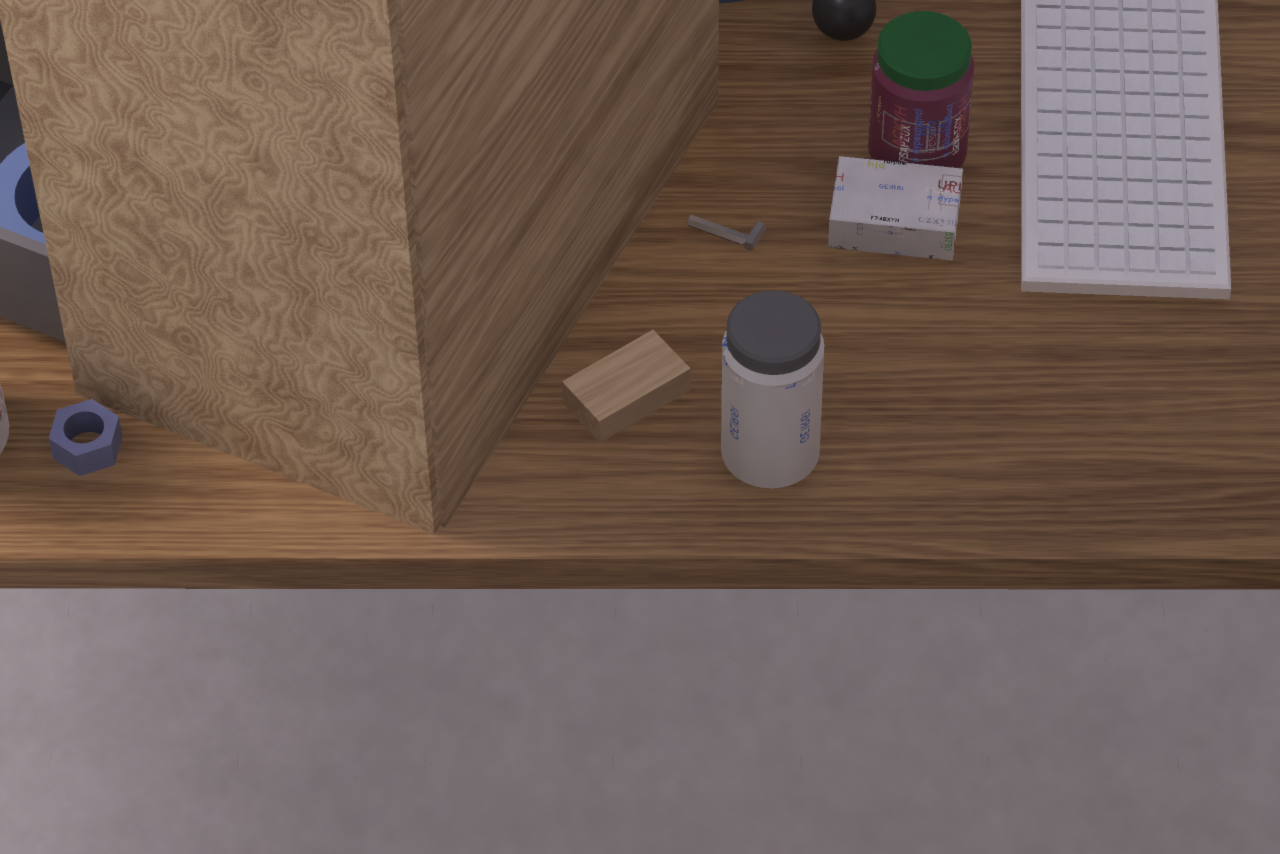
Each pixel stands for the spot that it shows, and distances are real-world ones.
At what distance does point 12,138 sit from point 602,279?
0.398 metres

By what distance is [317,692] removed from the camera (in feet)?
11.038

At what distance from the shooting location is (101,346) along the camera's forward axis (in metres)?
2.302

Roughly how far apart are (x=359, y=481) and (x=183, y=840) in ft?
3.488

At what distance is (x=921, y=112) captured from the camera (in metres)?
2.397

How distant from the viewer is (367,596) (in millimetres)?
3428

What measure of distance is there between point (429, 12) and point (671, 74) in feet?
1.414

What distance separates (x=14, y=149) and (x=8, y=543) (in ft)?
0.999

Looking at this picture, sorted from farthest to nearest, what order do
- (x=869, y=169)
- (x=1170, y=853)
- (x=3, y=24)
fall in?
(x=1170, y=853), (x=869, y=169), (x=3, y=24)

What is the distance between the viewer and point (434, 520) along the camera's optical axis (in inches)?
89.75

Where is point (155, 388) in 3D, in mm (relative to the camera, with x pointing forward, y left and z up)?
(2310, 293, 23)

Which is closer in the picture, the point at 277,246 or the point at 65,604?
the point at 277,246

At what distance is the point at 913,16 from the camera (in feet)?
7.897

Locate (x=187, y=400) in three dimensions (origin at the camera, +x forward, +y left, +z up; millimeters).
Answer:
(2303, 273, 16)

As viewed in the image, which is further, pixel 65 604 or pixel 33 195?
pixel 65 604

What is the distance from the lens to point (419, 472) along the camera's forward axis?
224.5 cm

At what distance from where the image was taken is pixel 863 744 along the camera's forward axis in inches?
130.88
